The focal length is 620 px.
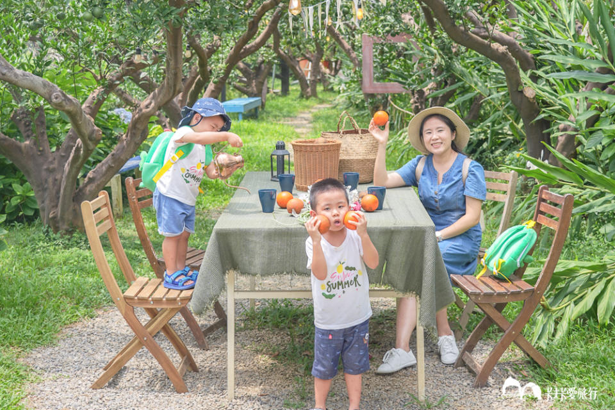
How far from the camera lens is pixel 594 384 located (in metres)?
3.31

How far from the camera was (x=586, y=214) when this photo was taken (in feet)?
18.4

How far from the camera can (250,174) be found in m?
4.63

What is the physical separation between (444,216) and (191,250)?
1658 millimetres

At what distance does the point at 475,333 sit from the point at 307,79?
20.3 metres

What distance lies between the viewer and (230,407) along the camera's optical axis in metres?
3.27

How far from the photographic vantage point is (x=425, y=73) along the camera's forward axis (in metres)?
7.73

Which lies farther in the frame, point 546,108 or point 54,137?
point 54,137

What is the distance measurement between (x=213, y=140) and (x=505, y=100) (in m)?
4.60

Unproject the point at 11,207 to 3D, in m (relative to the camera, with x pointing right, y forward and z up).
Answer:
(-3.12, 6.58, -0.03)

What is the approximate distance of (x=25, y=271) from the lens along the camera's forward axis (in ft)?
17.1

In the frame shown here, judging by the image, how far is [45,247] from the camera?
19.0ft

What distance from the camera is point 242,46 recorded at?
273 inches

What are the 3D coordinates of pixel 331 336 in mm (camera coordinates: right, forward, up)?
(114, 2961, -624)

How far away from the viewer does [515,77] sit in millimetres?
5477

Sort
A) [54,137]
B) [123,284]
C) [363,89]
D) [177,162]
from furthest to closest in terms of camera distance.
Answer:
[363,89] → [54,137] → [123,284] → [177,162]

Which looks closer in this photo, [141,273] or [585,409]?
[585,409]

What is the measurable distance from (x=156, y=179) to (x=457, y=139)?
1882 mm

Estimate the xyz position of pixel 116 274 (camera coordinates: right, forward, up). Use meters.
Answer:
(-1.59, 5.18, -0.58)

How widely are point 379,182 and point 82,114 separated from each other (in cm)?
269

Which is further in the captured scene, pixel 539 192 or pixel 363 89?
pixel 363 89

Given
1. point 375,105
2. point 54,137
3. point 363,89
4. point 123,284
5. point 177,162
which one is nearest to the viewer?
point 177,162

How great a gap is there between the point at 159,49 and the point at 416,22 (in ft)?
11.7
